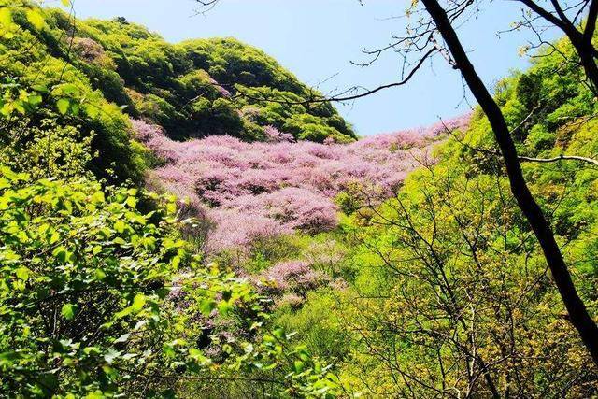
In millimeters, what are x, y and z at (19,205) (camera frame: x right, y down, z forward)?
(-1939, 39, 3117)

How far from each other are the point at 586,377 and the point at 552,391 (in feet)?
4.89

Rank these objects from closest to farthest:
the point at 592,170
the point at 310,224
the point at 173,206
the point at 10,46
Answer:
1. the point at 173,206
2. the point at 592,170
3. the point at 10,46
4. the point at 310,224

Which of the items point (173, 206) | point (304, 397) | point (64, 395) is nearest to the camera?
point (64, 395)

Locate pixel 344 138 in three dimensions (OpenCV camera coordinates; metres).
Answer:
(3.77, -5.05, 37.38)

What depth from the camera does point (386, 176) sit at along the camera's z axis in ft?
87.0

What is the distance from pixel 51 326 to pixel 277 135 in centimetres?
3104

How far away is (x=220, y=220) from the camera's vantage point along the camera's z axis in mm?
20578

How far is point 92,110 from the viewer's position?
2.59 meters

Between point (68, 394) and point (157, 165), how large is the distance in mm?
23689

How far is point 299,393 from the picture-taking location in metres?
2.93

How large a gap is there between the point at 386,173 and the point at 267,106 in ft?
57.0

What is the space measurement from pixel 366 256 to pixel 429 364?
6.18 meters

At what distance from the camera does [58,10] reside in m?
25.4

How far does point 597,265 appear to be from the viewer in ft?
24.9

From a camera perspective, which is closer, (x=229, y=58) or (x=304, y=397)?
(x=304, y=397)

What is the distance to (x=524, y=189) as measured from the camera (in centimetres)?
218

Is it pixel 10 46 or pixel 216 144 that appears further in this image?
pixel 216 144

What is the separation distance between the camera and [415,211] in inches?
493

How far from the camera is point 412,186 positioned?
14.9 meters

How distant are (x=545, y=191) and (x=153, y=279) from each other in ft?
28.2

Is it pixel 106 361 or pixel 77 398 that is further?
pixel 77 398

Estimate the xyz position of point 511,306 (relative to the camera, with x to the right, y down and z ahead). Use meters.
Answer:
(2.28, 1.15, 4.83)
